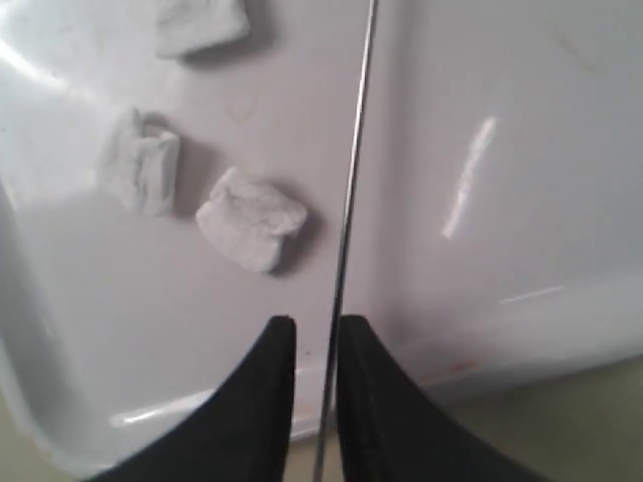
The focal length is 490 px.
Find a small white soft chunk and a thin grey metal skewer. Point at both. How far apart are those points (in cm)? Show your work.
Small white soft chunk: at (246, 218), depth ≈ 13.8 cm
Thin grey metal skewer: at (358, 143), depth ≈ 13.8 cm
Difference in the image plane ≈ 3.8 cm
Depth difference = 13.8 - 13.8 = 0.0 cm
Distance = √(difference in the image plane² + depth difference²) = √(3.8² + 0.0²) = 3.8 cm
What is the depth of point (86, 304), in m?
0.157
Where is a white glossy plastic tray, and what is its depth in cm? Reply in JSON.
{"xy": [496, 273], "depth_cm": 13.5}
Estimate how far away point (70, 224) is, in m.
0.155
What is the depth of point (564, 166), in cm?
13.0
